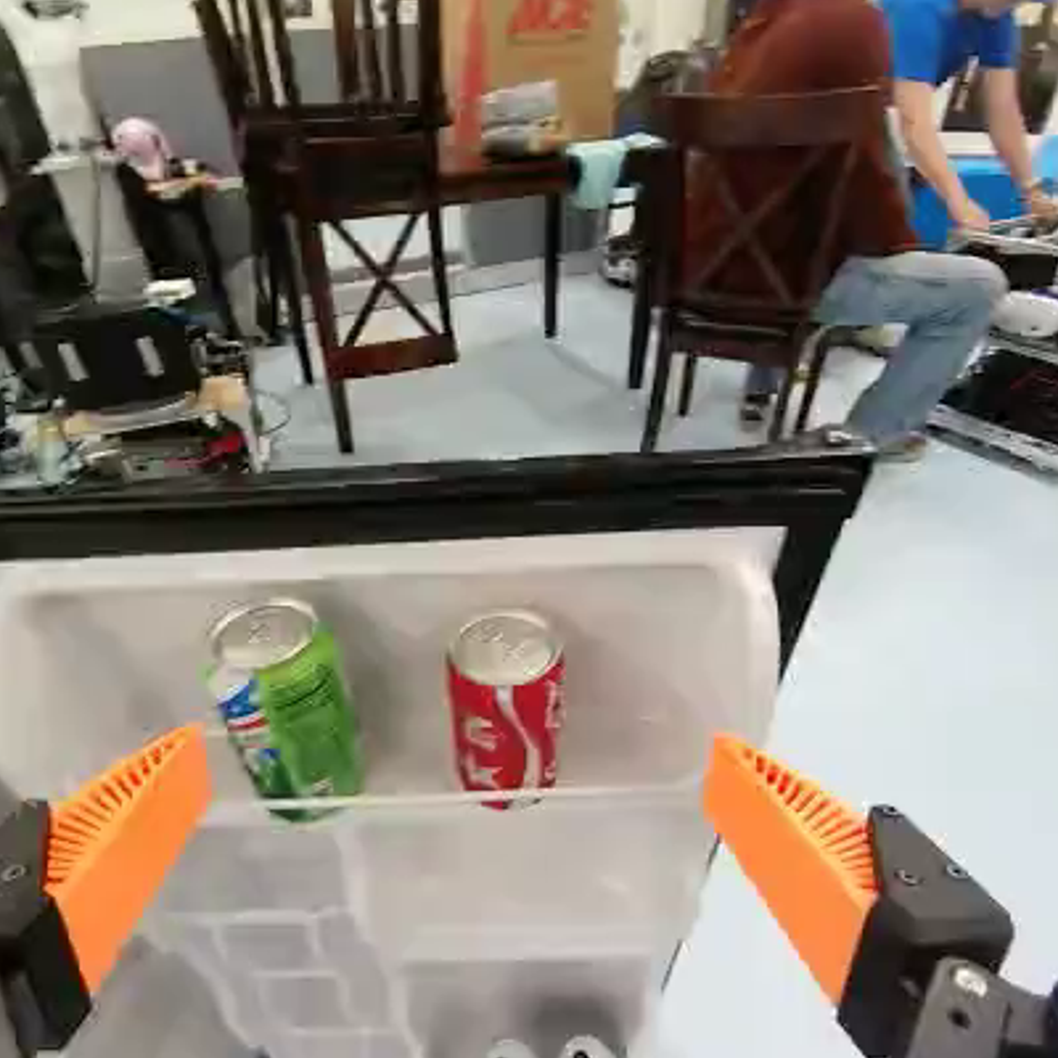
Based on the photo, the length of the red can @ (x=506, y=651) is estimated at 94 millimetres.
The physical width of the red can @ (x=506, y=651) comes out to 54 millimetres.
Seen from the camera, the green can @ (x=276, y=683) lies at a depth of 285 millimetres.
